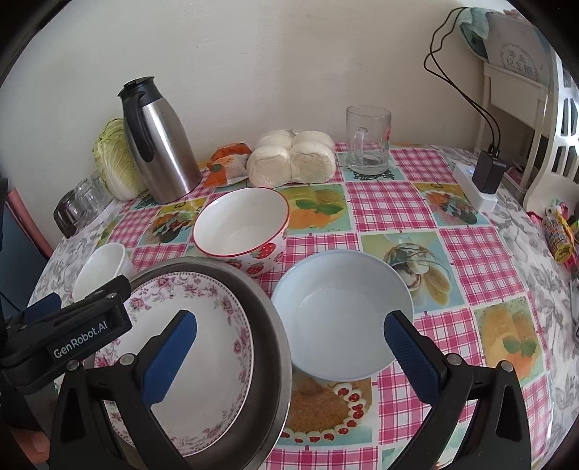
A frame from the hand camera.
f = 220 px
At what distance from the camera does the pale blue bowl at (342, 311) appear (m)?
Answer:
0.188 m.
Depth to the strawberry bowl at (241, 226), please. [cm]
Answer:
30.0 cm.
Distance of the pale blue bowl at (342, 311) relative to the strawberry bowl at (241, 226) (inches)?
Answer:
7.1 in.
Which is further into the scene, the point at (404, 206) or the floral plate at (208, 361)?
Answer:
The point at (404, 206).
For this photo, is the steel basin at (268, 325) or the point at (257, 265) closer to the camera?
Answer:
The steel basin at (268, 325).
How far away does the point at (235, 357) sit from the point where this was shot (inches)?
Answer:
6.4 in.
